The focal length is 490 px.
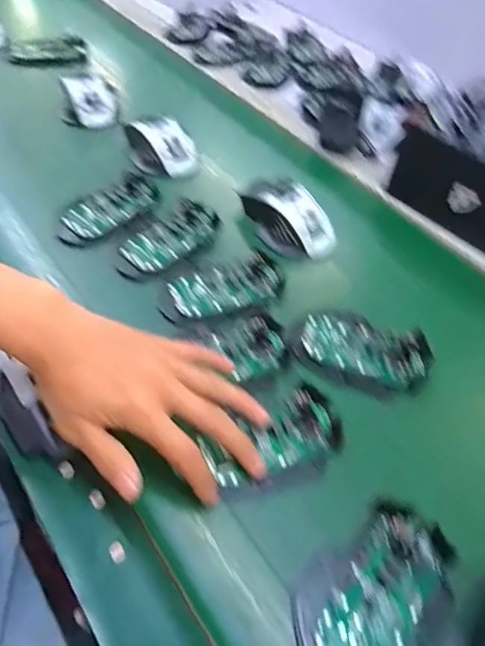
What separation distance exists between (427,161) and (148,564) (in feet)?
1.79

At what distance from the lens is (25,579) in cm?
43.2

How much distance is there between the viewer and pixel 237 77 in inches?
28.68

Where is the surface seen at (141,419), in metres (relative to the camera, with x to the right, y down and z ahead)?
(-0.063, 0.060, 0.302)

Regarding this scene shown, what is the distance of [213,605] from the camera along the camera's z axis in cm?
30.5

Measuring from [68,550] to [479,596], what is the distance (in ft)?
0.85

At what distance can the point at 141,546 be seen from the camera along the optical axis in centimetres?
31.6

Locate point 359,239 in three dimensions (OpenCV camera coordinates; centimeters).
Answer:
(22.0, -15.7, 91.6)

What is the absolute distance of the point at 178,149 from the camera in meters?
0.56

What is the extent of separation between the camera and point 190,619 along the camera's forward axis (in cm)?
28.6

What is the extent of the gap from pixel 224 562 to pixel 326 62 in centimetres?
73.2

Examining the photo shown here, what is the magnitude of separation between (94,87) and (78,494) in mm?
516

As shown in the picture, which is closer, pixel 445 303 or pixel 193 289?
pixel 193 289

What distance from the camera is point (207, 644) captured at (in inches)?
10.87

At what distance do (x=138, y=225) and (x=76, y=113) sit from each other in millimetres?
233

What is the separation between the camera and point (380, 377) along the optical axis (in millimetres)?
394

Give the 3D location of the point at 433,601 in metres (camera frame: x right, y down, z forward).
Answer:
(0.120, 0.175, 0.305)

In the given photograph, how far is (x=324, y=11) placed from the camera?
1.11 metres

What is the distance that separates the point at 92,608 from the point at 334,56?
79.5cm

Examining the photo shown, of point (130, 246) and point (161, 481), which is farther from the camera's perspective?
point (130, 246)

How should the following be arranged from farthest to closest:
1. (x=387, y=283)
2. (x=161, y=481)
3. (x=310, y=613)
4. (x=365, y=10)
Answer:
(x=365, y=10) > (x=387, y=283) > (x=161, y=481) > (x=310, y=613)

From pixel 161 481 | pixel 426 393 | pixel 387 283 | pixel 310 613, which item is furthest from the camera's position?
pixel 387 283

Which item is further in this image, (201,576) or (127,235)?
(127,235)
